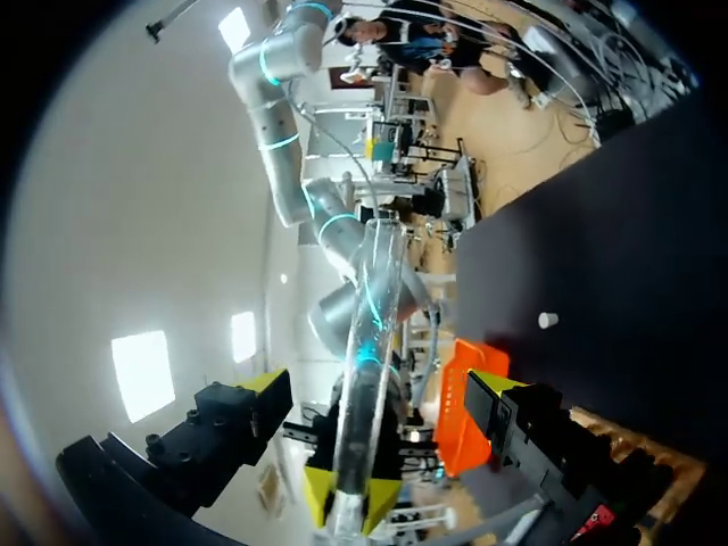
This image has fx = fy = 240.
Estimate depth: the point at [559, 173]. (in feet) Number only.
0.8
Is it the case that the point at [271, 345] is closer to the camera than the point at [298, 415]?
Yes.
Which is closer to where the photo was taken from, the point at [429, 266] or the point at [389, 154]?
point at [389, 154]
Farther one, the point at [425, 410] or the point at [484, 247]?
point at [425, 410]
